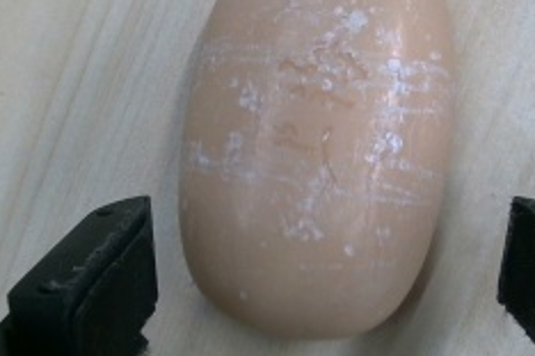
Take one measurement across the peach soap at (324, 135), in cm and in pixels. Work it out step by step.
True span ≈ 5.5 cm
Edge pixels: (186, 120), (448, 149)
Span in pixels = sqrt((448 - 186)^2 + (149 - 120)^2) = 264 px
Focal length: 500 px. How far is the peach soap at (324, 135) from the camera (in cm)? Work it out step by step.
Distance = focal length * true span / span in pixels = 500 * 5.5 / 264 = 10.4 cm
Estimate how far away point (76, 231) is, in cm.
8.1
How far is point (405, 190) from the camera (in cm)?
9.9
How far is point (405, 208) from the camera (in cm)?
9.9
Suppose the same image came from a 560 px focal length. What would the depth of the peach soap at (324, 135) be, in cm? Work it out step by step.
Distance = focal length * true span / span in pixels = 560 * 5.5 / 264 = 11.7 cm
